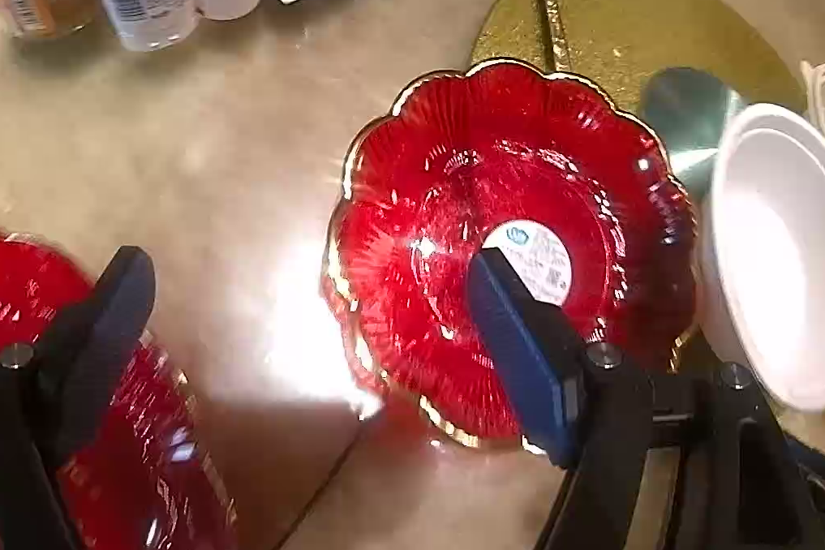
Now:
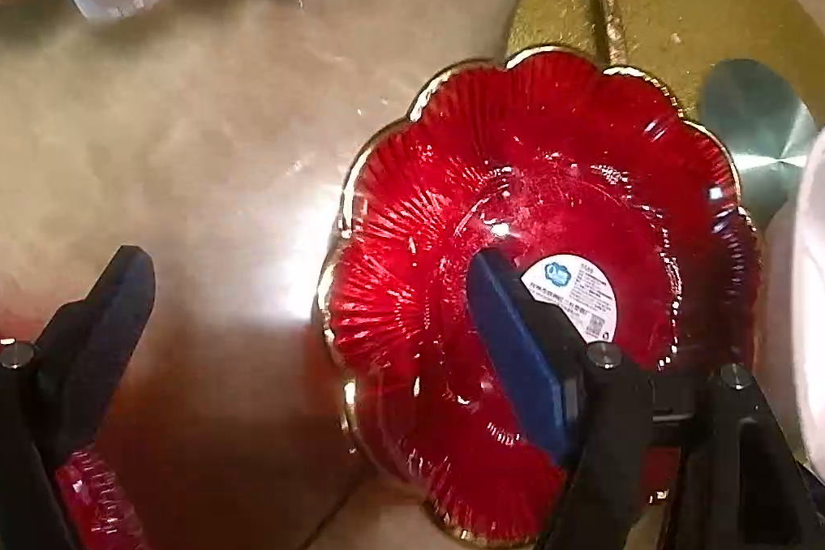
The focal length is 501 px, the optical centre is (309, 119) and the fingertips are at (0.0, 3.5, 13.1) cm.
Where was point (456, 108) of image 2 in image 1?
[426, 108]
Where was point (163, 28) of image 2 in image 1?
[188, 60]
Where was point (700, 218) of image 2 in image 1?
[636, 190]
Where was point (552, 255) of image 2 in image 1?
[511, 222]
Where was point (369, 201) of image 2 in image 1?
[359, 186]
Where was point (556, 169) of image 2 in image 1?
[511, 155]
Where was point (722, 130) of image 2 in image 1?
[658, 124]
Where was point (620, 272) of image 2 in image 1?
[571, 235]
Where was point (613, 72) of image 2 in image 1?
[555, 77]
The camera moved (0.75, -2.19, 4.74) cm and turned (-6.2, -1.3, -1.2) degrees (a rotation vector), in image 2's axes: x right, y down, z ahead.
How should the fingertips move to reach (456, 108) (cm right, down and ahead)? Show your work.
Same point in image 1: (426, 108)
Lens distortion: small
Without the rotation = (426, 108) rotated by (6.2, 1.3, 1.2) degrees = (440, 56)
Disparity in y = 56 - 108 = -52 px
Pixels from centre = 56 - 119 = -63 px
Depth = (focal length * move down - pixels from centre * move ahead) / disparity = (501 * (-2.19) - (-63) * 4.74) / (-52) = (-1097.19 - (-298.62)) / (-52) = -798.57 / (-52) = 15.4 cm
Right of the camera = (x - centre x) * depth / focal length = (456 - 309) * 15.4 / 501 = 4.5 cm
Down from the camera = (y - centre y) * depth / focal length = (108 - 119) * 15.4 / 501 = -0.3 cm
From the fingertips = (right, down, depth) - fingertips = (4.5, -0.3, 15.4) - (0.0, 3.5, 13.1) = (4.5, -3.8, 2.3) cm
Between the fingers? no
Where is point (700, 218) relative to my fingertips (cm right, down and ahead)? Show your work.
Same point in image 1: (636, 190)
Lens distortion: too large to triangulate
Estimated depth ≈ 13.6 cm
Right of the camera ≈ 14.0 cm
Down from the camera ≈ 3.5 cm
From the fingertips = (right, down, depth) - fingertips = (14.0, 3.5, 13.6) - (0.0, 3.5, 13.1) = (14.0, 0.0, 0.5) cm
Between the fingers? no
